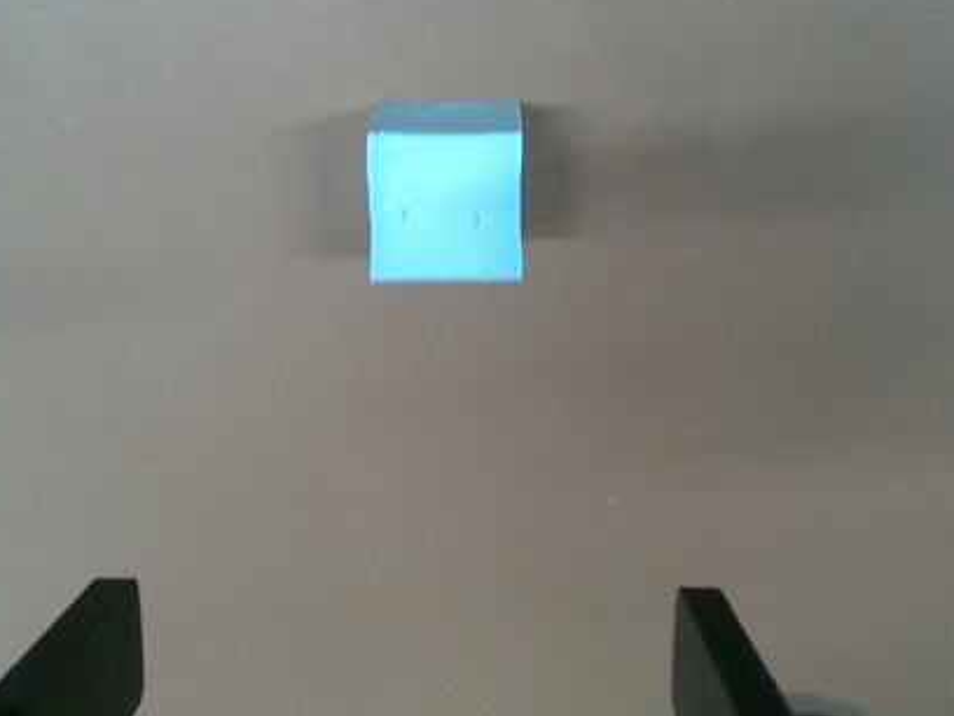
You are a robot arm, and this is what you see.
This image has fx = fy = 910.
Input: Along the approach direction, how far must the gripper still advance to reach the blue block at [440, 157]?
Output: 7.2 in
